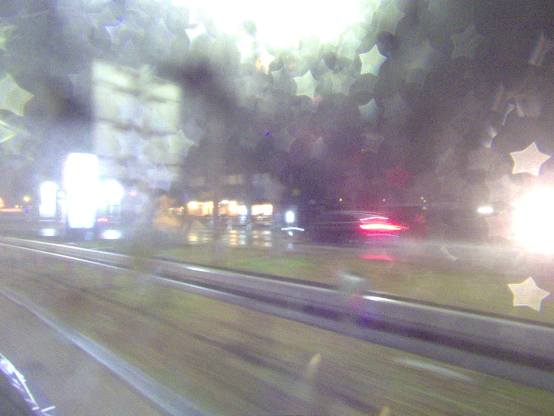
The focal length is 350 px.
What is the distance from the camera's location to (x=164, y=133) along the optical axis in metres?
11.0

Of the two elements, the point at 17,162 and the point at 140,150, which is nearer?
the point at 140,150

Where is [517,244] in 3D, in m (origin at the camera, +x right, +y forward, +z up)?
(9.91, 13.77, -1.45)

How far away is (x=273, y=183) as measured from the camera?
37013mm

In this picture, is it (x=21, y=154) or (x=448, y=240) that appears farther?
(x=21, y=154)

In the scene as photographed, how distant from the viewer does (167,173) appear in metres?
11.0

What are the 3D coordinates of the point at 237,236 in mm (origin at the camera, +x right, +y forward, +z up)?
(-2164, 18989, -1507)

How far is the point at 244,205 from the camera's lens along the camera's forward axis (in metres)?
38.7

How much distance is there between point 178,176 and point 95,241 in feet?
22.2

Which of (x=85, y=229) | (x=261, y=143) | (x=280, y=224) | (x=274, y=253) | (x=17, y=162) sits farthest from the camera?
(x=17, y=162)

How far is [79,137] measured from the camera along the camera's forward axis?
16.7 meters

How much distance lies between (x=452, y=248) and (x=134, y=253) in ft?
34.8

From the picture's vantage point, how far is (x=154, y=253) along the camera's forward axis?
1118 centimetres

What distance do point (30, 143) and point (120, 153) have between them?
32644 millimetres

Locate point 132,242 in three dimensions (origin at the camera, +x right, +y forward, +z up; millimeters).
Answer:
(-6145, 15068, -1411)

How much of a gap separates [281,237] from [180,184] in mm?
28385

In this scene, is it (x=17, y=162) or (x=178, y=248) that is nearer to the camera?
(x=178, y=248)

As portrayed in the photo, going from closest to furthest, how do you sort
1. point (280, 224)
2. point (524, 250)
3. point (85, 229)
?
1. point (524, 250)
2. point (85, 229)
3. point (280, 224)

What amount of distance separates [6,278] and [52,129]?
3436 centimetres

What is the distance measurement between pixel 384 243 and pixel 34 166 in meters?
35.9

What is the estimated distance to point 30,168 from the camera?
35.3 m

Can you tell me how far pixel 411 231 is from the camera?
39.8 ft

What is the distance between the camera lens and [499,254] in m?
10.7
